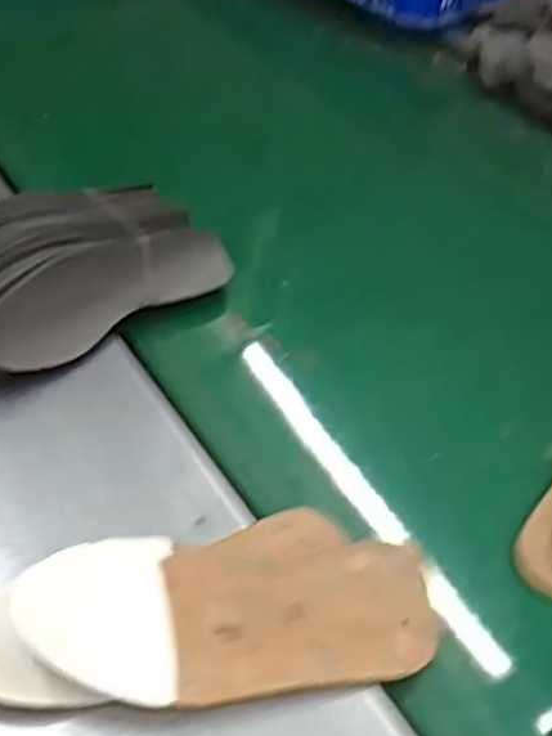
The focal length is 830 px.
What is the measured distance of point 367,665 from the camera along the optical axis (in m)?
0.510

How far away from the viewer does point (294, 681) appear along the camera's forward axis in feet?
1.618

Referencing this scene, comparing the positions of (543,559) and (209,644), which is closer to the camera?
(209,644)

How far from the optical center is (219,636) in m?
0.494

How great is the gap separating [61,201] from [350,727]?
1.515 feet

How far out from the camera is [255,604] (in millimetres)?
510

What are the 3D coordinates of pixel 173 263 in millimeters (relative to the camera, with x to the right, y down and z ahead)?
(-92, -93, 717)

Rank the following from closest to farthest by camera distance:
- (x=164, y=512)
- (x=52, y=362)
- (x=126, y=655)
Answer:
(x=126, y=655) → (x=164, y=512) → (x=52, y=362)

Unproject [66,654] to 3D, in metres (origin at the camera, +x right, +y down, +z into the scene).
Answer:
(-0.118, 0.160, 0.463)

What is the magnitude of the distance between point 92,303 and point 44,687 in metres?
0.301

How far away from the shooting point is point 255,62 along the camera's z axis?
1644 mm

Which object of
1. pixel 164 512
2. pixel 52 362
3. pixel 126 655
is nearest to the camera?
pixel 126 655

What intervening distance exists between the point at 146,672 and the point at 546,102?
889 mm

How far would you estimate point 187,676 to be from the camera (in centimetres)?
47.6

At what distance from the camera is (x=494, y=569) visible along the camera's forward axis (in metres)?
0.620

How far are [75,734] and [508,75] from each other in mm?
956

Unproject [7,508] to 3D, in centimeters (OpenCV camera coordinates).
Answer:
(-18.3, 9.5, 55.0)

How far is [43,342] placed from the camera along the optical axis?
24.60 inches

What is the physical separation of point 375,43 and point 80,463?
0.932 m

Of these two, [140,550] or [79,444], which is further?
[79,444]

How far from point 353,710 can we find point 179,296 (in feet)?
1.198

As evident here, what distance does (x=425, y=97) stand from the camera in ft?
4.092
